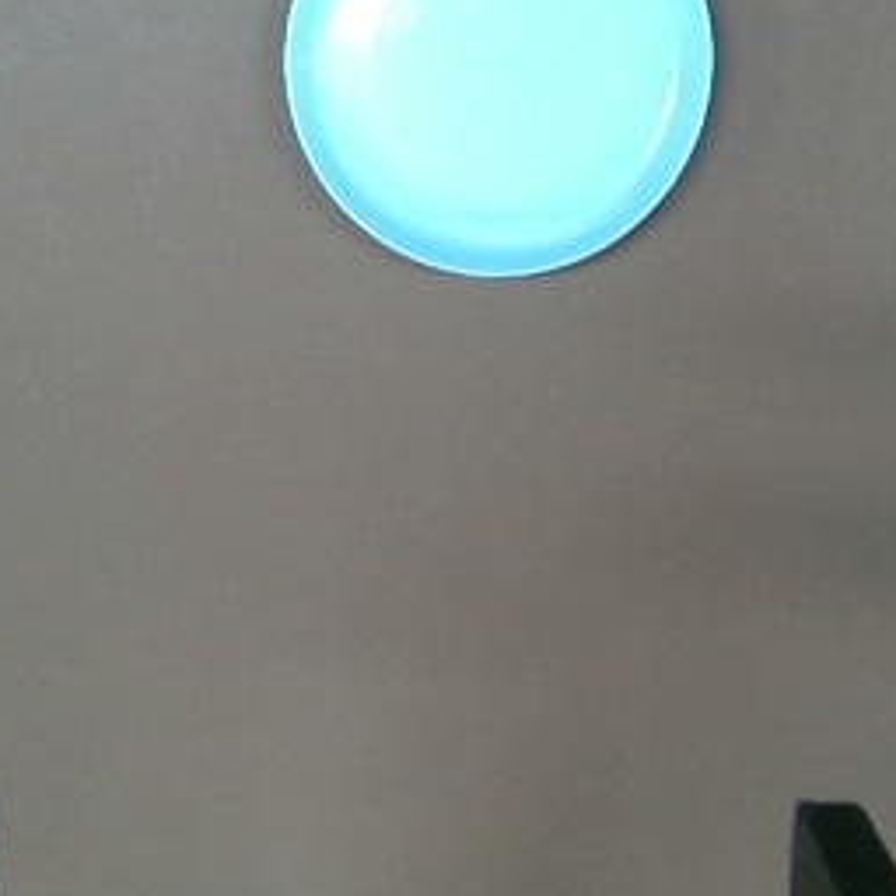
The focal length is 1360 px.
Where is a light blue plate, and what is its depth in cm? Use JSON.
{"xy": [502, 36], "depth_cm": 59.4}
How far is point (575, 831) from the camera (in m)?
0.67
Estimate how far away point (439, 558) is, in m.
0.65
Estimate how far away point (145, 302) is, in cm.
63.1
